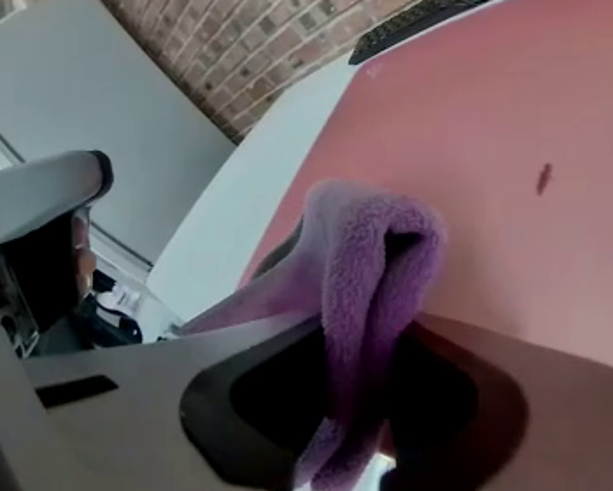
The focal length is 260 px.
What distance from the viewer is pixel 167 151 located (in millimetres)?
764

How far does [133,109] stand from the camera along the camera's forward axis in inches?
26.80

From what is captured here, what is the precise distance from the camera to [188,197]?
82.1 centimetres

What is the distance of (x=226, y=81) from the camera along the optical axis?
751 mm

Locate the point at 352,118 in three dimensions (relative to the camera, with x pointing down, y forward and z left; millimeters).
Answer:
(-143, 273, -50)

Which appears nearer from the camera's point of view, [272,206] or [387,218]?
[387,218]

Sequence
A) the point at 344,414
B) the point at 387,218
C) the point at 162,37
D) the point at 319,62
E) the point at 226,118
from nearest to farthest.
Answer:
the point at 387,218 → the point at 344,414 → the point at 319,62 → the point at 162,37 → the point at 226,118

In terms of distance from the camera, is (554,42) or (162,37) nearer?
(554,42)

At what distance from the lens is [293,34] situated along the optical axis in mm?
522

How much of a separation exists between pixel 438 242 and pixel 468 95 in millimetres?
161

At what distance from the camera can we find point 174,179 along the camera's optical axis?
78.7 centimetres

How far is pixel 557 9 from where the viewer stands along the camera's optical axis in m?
0.12

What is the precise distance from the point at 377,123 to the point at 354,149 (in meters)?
0.04

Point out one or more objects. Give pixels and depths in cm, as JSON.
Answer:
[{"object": "purple cloth", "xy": [365, 262], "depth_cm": 7.9}]

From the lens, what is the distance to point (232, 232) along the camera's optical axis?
33.6cm

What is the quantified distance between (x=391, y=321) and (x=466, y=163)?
109 millimetres

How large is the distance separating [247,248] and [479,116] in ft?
0.80

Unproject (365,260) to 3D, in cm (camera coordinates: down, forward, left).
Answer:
(0.5, 7.9, -1.7)
